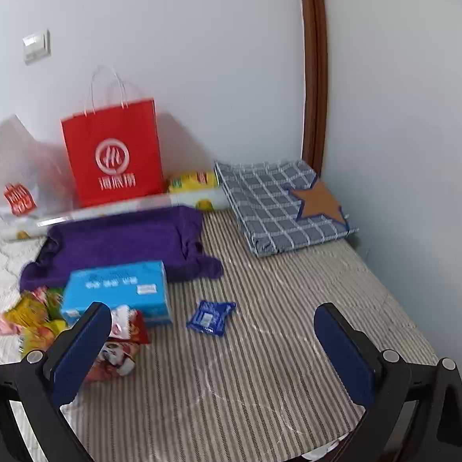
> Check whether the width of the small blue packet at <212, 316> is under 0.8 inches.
No.
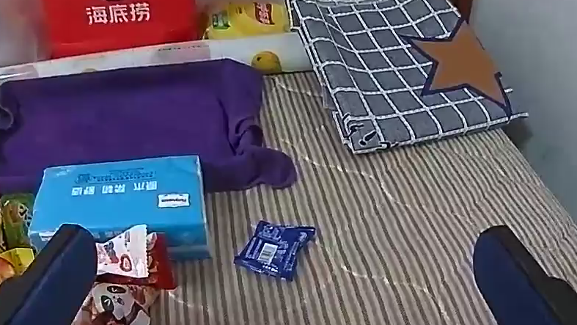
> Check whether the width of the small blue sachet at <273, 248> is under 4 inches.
Yes.
